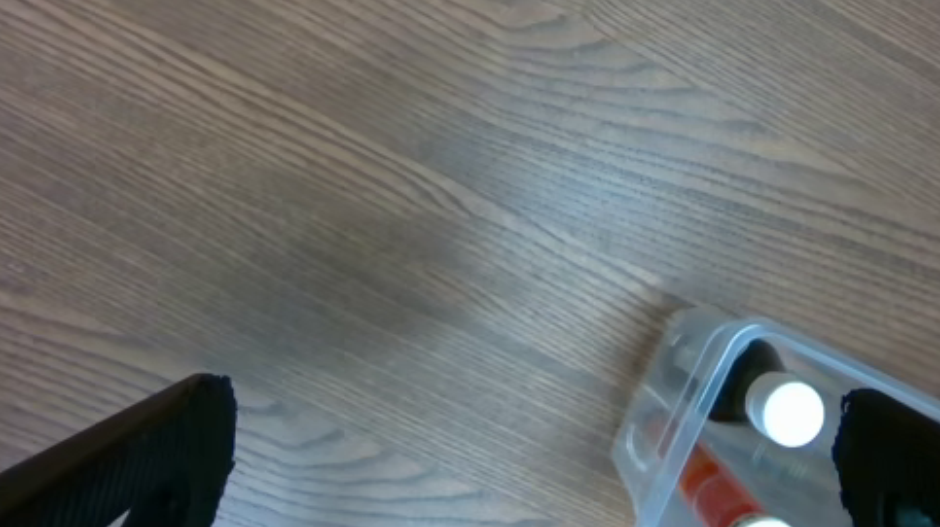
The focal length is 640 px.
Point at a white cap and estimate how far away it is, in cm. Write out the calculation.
Position in the image: (785, 403)
Edges: (752, 387), (818, 431)
Apparent size = √((818 - 752)² + (431 - 387)²) = 79 px
Physical size ≈ 3.5 cm
Depth = focal length · physical size / apparent size = 640 · 3.5 / 79 = 28.4 cm
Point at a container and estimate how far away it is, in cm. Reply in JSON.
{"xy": [775, 479], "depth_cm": 40.8}
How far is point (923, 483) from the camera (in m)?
0.075
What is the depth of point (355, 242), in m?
0.371
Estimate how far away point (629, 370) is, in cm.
39.4
